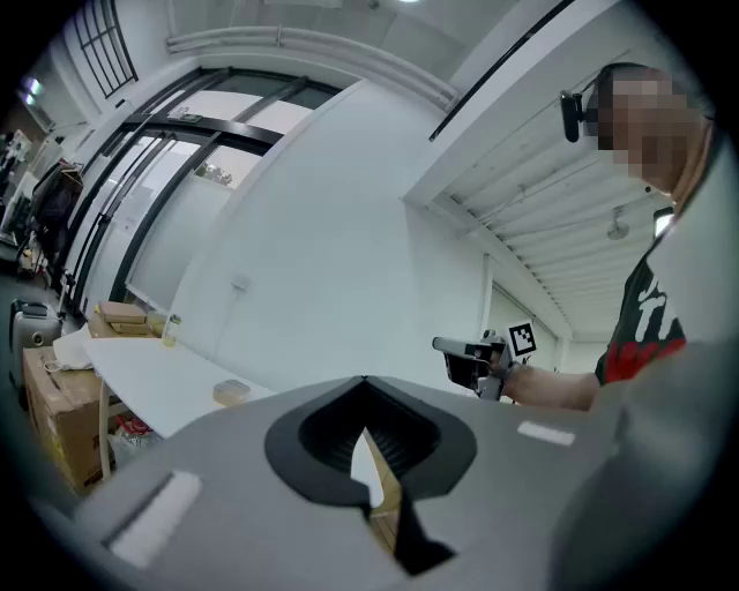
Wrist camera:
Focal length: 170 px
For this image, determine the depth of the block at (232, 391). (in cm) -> 50.2 cm.
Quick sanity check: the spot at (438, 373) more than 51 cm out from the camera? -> Yes.
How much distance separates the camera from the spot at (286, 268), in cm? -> 100.4 cm from the camera.
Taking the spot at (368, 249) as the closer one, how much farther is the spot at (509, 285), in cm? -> About 73.5 cm further away.
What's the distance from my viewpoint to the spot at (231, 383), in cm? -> The camera is 55.6 cm from the spot at (231, 383).
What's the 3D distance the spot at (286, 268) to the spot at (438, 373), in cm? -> Somewhere around 134.5 cm.
